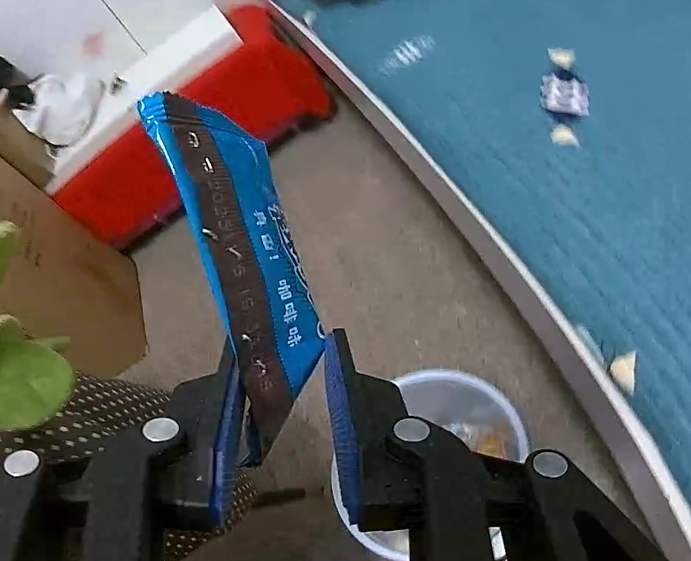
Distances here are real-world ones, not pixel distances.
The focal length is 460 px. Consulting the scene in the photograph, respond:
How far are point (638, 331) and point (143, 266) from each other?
1.321 m

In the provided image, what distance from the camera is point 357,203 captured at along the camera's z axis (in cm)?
110.8

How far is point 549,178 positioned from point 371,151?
775 millimetres

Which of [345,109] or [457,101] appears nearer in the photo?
[457,101]

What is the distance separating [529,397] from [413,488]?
77.0cm

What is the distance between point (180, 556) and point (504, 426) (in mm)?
414

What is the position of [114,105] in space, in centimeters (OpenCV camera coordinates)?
(-64.1, -48.4, 109.3)

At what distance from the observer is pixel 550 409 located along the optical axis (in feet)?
2.379

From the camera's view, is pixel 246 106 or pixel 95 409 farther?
pixel 246 106

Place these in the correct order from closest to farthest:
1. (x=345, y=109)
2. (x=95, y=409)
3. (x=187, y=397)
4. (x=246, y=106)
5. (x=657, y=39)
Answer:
(x=187, y=397) → (x=95, y=409) → (x=657, y=39) → (x=246, y=106) → (x=345, y=109)

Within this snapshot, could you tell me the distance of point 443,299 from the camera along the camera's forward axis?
0.909 meters

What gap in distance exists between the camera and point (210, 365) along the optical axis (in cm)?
105.1

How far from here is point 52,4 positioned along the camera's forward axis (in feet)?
3.122

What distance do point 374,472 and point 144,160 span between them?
1.222 meters

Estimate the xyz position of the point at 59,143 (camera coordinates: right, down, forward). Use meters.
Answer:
(-0.812, -0.381, 1.081)

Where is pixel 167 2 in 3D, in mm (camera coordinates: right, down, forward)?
(-519, -832, 1116)

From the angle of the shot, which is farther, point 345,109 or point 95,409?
point 345,109

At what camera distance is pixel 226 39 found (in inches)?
39.63

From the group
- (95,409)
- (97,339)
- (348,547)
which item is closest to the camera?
(95,409)

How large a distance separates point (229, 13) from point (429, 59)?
859 millimetres

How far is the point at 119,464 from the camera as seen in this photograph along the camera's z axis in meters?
0.068

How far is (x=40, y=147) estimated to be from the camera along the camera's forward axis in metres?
1.045

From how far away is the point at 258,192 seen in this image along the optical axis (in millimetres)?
116
